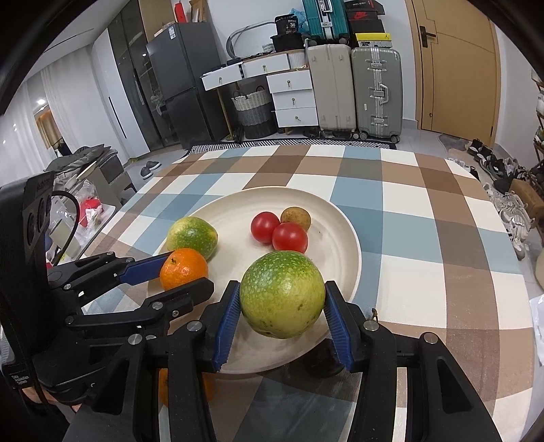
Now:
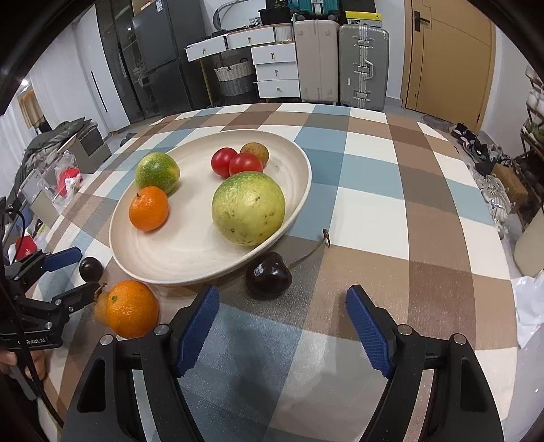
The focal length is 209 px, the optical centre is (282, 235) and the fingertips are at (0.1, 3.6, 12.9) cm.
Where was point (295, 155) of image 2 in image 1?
[339, 221]
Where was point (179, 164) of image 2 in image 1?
[215, 227]
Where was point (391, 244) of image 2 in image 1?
[432, 314]
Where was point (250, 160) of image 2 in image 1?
[294, 233]
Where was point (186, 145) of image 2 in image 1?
[220, 200]
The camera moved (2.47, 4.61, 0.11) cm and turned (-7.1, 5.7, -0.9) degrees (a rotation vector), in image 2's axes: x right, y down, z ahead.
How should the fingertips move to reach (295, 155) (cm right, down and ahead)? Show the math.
In image 1: (339, 221)
Lens distortion: too large to triangulate
Estimated depth ≈ 20.9 cm
Right of the camera ≈ 1.5 cm
Down from the camera ≈ -8.4 cm
Offset = (right, down, depth) - fingertips = (1.5, -8.4, 20.9) - (0.1, 3.6, 12.9) = (1.4, -12.0, 8.0) cm
Between the fingers? no
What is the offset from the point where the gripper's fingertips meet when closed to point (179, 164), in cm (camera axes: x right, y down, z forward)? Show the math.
In image 1: (215, 227)
Lens distortion: too large to triangulate
Estimated depth ≈ 24.3 cm
Right of the camera ≈ -13.8 cm
Down from the camera ≈ -9.4 cm
Offset = (right, down, depth) - fingertips = (-13.8, -9.4, 24.3) - (0.1, 3.6, 12.9) = (-13.9, -13.0, 11.4) cm
Between the fingers? no
